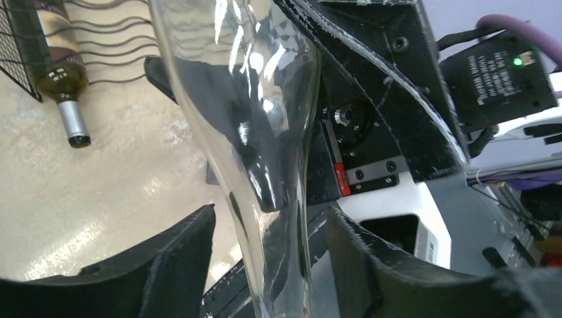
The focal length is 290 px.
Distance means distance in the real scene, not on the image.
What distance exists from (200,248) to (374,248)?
6.8cm

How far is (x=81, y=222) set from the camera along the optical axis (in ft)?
1.506

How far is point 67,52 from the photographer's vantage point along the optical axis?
0.431 meters

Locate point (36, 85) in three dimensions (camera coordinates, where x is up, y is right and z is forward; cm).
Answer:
(11.3, -37.1, 42.0)

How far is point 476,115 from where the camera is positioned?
18.8 centimetres

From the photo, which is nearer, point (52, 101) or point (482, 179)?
point (52, 101)

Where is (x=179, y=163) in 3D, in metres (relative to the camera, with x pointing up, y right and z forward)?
(-0.003, -0.200, 0.538)

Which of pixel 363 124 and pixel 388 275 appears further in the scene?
pixel 363 124

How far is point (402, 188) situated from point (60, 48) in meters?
0.519

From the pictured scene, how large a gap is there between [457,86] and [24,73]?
0.579 metres

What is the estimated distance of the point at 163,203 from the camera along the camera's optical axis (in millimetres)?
513

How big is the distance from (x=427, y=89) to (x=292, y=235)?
87 mm

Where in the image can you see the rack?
[20,73]

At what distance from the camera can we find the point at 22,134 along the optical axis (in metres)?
0.451

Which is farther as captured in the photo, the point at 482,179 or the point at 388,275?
the point at 482,179

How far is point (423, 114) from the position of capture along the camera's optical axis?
4.40 inches

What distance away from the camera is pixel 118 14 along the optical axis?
1.787 ft

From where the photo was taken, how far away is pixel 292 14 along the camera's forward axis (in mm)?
108
